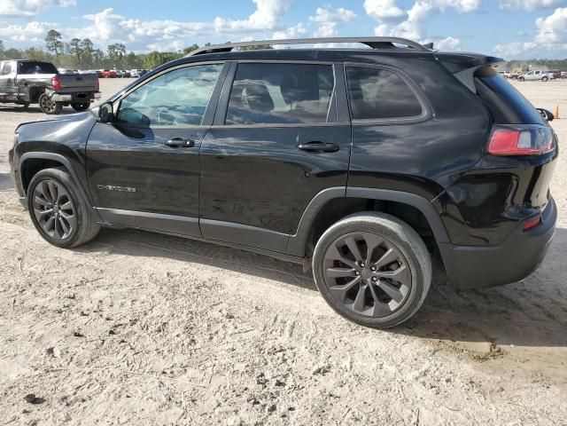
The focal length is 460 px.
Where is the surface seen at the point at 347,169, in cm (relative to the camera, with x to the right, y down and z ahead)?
(42, -29, 307)

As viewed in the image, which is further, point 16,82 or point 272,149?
point 16,82

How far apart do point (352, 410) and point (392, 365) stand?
1.65 feet

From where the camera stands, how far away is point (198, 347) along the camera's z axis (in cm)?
295

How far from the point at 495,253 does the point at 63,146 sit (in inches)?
144

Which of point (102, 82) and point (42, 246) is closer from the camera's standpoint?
point (42, 246)

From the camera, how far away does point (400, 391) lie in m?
2.58

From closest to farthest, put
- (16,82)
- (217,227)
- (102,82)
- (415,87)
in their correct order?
(415,87)
(217,227)
(16,82)
(102,82)

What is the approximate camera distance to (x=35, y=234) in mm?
4816

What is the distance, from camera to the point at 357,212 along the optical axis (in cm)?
321

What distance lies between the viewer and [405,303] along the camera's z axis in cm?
305

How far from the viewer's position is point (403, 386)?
2.63 meters

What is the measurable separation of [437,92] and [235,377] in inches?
83.2

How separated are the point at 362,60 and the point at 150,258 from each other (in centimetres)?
256

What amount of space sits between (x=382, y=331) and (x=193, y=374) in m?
1.31

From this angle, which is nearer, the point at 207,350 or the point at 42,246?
the point at 207,350

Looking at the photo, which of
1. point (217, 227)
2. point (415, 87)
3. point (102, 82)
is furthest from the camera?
point (102, 82)

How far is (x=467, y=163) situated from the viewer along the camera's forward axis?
2764mm

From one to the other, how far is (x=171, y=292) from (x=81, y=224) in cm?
128

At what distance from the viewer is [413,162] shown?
2.88 m

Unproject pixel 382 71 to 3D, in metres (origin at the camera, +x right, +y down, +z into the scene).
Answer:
(0.66, -0.94, 3.08)

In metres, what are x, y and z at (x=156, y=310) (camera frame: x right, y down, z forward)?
(-0.93, 0.71, 3.39)

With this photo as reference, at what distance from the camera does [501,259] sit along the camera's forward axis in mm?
2873
